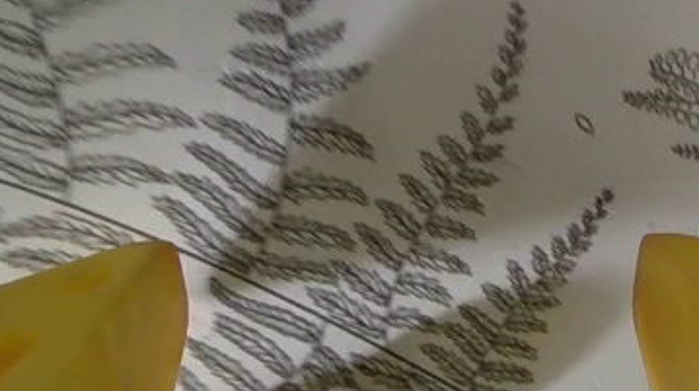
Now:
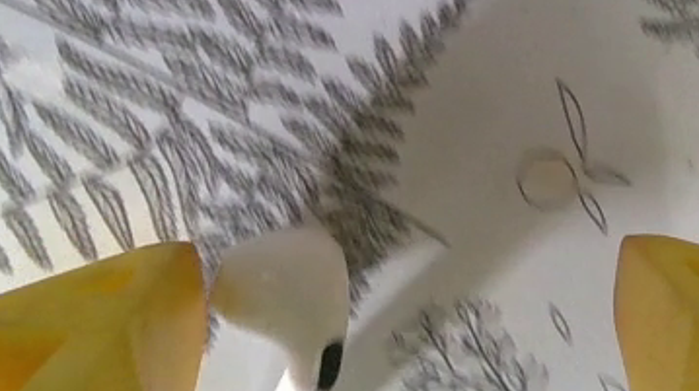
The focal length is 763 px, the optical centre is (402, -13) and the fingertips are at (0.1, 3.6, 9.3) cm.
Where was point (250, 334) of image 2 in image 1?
out of view
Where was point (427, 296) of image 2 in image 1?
out of view
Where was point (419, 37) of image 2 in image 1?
[550, 259]
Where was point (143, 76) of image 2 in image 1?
[287, 307]
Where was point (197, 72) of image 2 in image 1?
[338, 301]
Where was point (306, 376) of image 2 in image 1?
out of view
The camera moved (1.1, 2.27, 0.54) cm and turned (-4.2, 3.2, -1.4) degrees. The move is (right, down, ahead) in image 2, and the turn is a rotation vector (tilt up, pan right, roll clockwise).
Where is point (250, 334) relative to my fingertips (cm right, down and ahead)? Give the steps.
Match in image 1: out of view, so can't triangulate
Estimated depth ≈ 10.0 cm
Right of the camera = (x - centre x) · depth / focal length = (250 - 402) · 10.0 / 763 = -2.0 cm
Down from the camera = (y - centre y) · depth / focal length = (334 - (-13)) · 10.0 / 763 = 4.5 cm
Offset = (right, down, depth) - fingertips = (-2.0, 4.5, 10.0) - (0.1, 3.6, 9.3) = (-2.1, 0.9, 0.7) cm
If I closed now, would that point be between the fingertips? maybe
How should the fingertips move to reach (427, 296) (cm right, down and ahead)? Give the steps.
Match in image 1: out of view, so can't triangulate
Estimated depth ≈ 10.4 cm
Right of the camera = (x - centre x) · depth / focal length = (427 - 402) · 10.4 / 763 = 0.3 cm
Down from the camera = (y - centre y) · depth / focal length = (296 - (-13)) · 10.4 / 763 = 4.2 cm
Offset = (right, down, depth) - fingertips = (0.3, 4.2, 10.4) - (0.1, 3.6, 9.3) = (0.2, 0.6, 1.1) cm
If I closed now, would that point be between the fingertips? maybe
